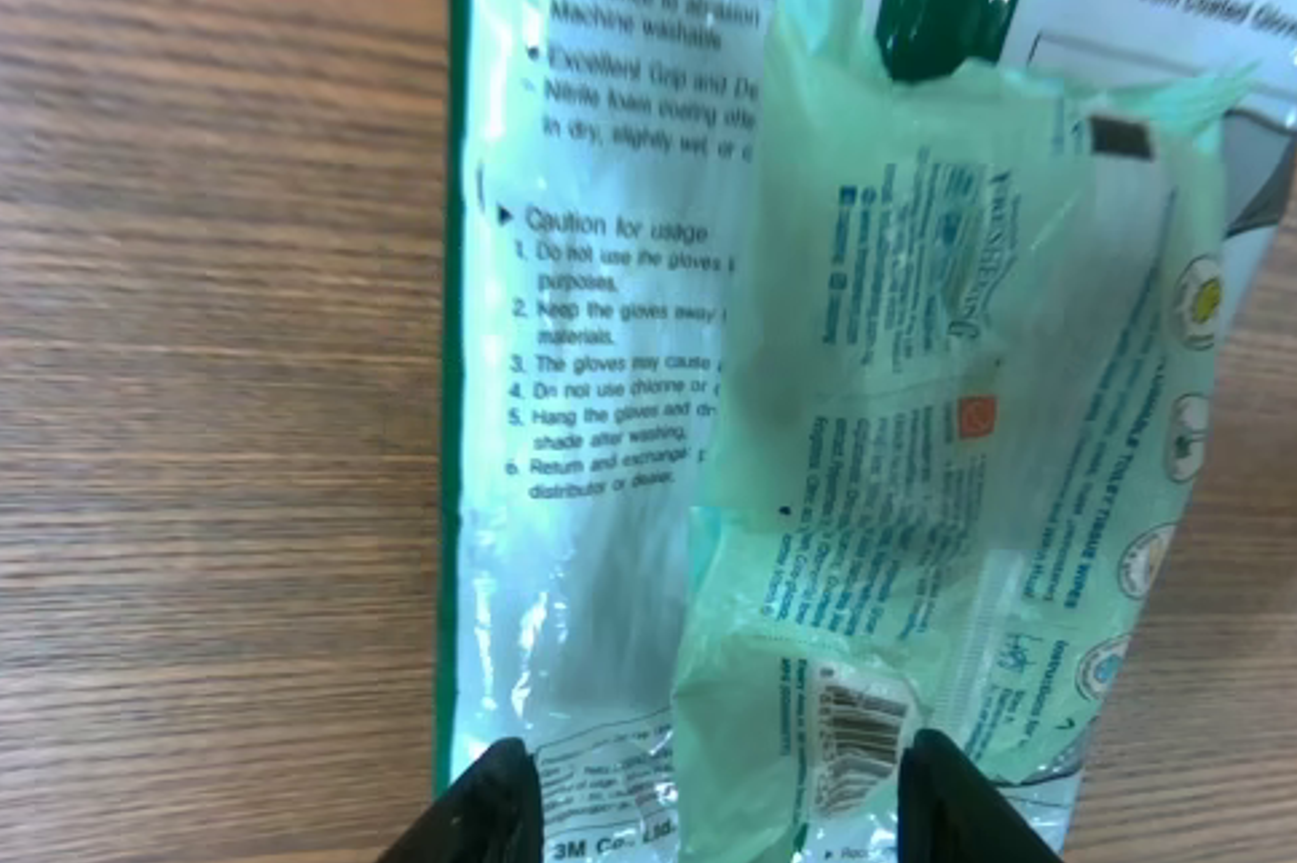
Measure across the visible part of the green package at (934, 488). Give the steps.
True size ≈ 6.7 cm
Opposite edges: (708, 453), (1171, 526)
Size in the image = √((1171 - 708)² + (526 - 453)²) = 469 px
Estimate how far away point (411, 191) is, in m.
0.114
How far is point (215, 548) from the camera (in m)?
0.124
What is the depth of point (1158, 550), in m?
0.127
